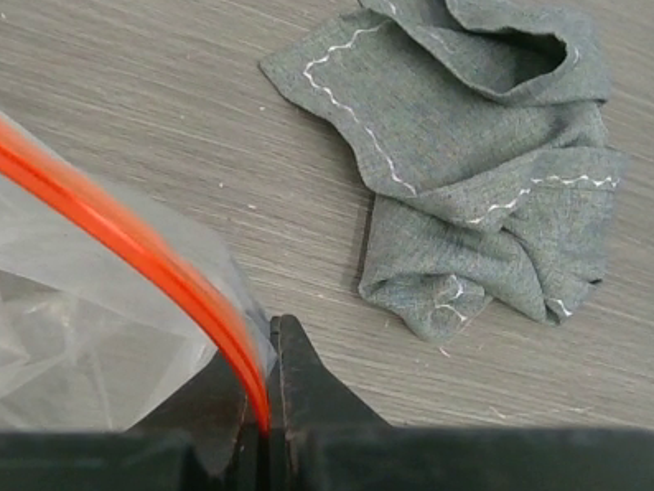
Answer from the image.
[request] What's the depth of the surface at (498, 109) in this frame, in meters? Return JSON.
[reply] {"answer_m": 0.418}
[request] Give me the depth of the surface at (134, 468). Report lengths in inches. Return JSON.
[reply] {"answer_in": 1.4}
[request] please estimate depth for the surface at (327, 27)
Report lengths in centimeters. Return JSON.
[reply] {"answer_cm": 42.1}
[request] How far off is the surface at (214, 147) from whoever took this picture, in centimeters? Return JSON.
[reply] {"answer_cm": 37.4}
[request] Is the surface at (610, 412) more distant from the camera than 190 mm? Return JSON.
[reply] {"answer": true}
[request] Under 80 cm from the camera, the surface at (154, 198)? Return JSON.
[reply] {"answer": true}
